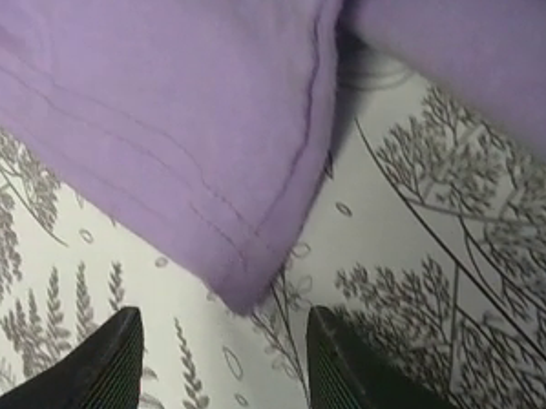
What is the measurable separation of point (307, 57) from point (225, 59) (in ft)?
0.110

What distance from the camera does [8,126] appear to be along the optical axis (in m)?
0.230

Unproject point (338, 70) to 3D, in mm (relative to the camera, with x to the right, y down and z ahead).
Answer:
(12, -26, 140)

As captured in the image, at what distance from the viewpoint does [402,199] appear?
0.440ft

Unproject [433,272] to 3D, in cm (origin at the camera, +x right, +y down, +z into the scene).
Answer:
(2.9, 1.2, 13.1)

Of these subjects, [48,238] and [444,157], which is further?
[48,238]

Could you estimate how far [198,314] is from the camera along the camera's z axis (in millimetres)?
181

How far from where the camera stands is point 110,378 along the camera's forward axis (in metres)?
0.108

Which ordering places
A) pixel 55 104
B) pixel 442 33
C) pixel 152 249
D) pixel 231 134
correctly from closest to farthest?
pixel 442 33 < pixel 231 134 < pixel 152 249 < pixel 55 104

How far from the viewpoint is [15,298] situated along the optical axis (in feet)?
0.831

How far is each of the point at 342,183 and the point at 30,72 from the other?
12.1 cm

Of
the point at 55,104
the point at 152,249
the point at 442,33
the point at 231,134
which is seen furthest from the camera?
the point at 55,104

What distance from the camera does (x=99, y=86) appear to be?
0.644ft

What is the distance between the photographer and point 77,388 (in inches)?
3.81

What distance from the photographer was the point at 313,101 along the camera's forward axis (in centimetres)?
13.6

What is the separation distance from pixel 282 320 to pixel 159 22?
0.077 metres

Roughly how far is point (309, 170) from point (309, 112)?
13 mm

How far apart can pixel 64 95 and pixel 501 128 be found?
137 millimetres

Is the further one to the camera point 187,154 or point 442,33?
point 187,154

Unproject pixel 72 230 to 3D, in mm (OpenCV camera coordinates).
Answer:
(-62, 8, 219)

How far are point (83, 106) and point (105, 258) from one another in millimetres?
44

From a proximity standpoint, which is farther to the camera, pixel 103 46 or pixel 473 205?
pixel 103 46

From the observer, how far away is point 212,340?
178mm
